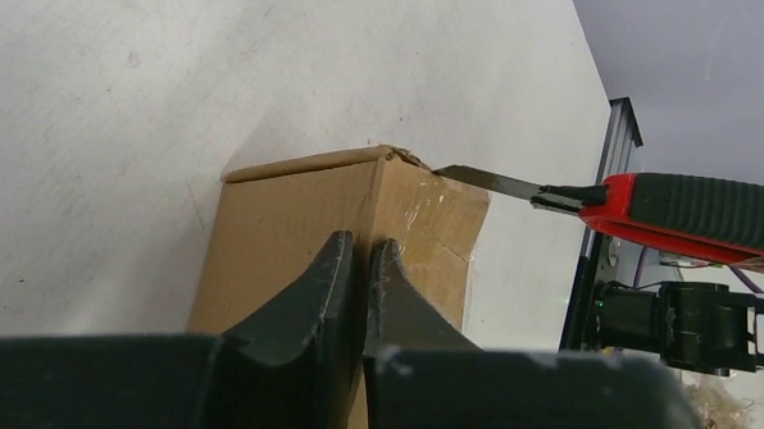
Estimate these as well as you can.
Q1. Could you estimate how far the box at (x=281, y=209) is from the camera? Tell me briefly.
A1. 16.4cm, roughly.

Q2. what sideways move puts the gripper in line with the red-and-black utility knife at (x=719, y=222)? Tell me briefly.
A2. Maybe 9.2cm to the right.

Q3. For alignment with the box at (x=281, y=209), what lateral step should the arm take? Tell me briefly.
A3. Roughly 2.7cm to the left for the box at (x=281, y=209).

